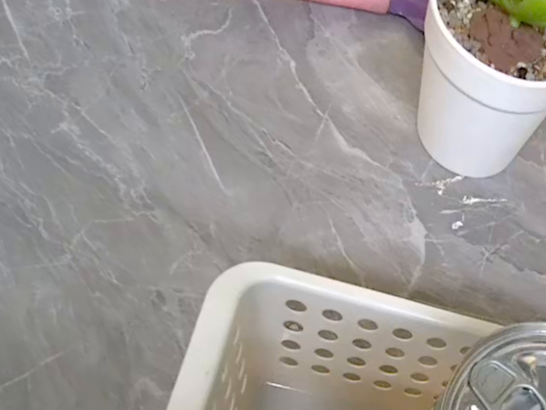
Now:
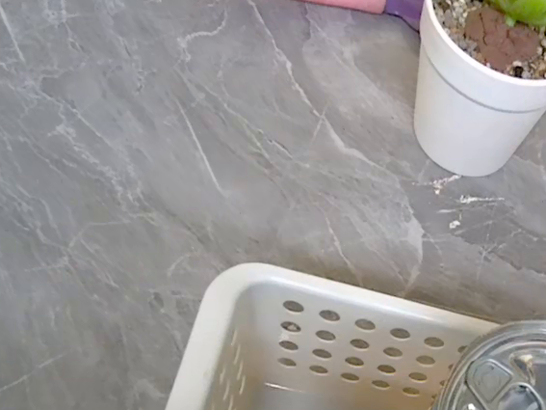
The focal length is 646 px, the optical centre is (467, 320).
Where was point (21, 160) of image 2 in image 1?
[24, 157]
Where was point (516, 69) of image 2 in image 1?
[520, 71]
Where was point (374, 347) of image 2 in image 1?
[376, 347]
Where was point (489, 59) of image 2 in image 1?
[494, 60]
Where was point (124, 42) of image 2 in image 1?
[128, 40]
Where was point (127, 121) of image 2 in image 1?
[131, 118]
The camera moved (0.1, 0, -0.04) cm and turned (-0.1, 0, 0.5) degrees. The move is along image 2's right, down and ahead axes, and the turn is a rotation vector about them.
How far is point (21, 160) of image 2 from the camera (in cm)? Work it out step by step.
In image 1: (24, 157)
Lens distortion: small, but non-square pixels can throw off triangulation
Estimated depth: about 32.6 cm
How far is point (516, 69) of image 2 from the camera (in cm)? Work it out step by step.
In image 1: (520, 71)
Lens distortion: small, but non-square pixels can throw off triangulation
Estimated depth: about 35.0 cm
